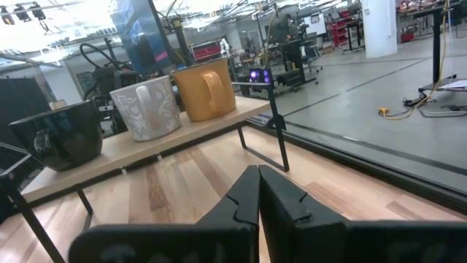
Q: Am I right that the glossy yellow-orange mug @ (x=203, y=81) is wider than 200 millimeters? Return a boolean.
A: false
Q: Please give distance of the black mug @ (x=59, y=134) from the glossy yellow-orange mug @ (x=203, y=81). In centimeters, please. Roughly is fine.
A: 22 centimeters
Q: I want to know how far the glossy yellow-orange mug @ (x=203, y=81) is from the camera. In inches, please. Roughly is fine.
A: 15 inches
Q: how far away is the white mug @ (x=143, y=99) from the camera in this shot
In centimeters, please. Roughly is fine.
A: 33 centimeters
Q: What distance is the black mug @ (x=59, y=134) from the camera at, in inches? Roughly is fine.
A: 13 inches
